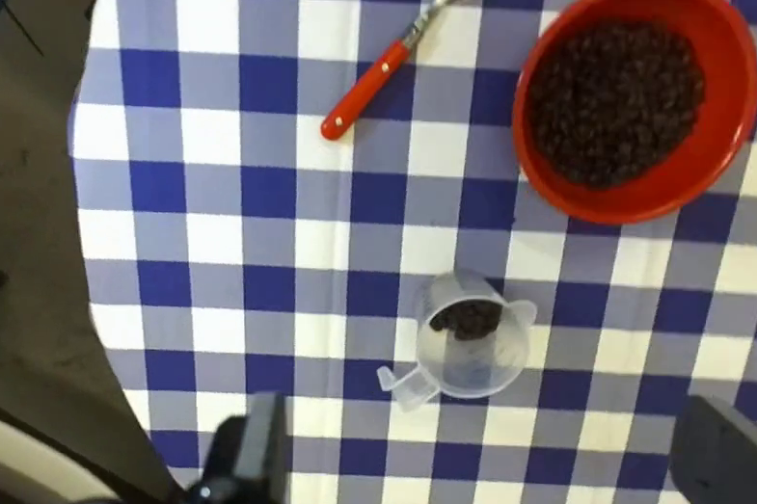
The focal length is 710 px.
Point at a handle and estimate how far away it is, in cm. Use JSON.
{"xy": [337, 121], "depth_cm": 52.6}
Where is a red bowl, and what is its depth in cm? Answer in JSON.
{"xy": [731, 85], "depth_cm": 48.4}
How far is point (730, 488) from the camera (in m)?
0.138
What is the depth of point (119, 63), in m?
0.522
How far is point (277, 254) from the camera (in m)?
0.581
